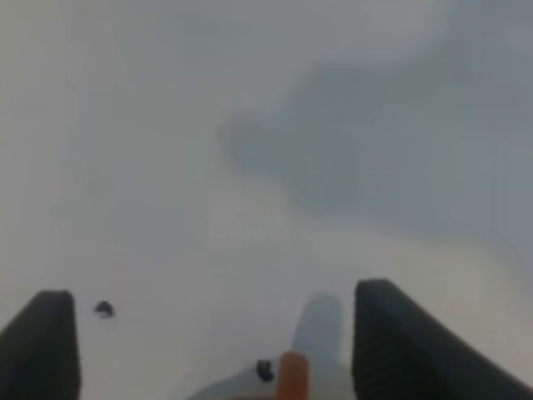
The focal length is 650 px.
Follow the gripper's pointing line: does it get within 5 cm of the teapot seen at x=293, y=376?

no

